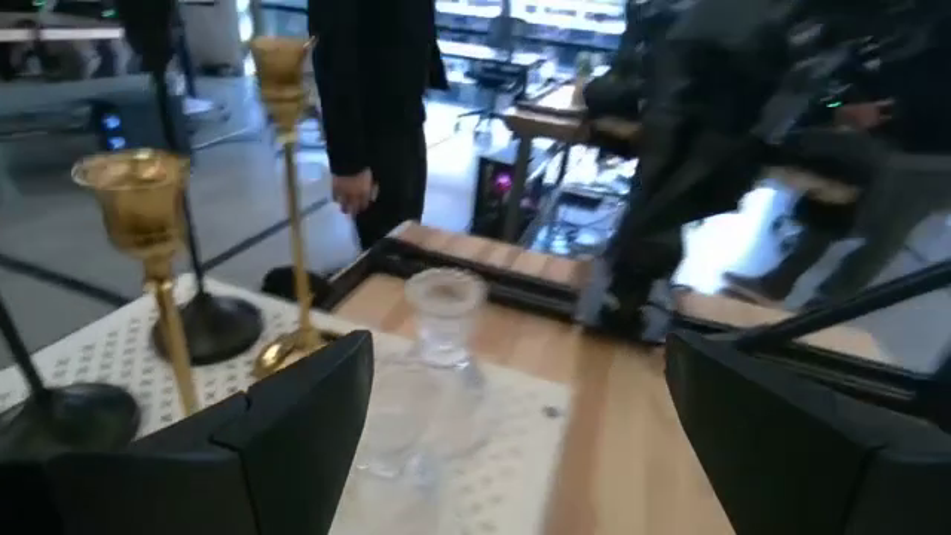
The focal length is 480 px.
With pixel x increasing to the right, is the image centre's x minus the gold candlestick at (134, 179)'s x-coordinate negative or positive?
Positive.
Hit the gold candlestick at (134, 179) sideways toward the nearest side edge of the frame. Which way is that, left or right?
Left.
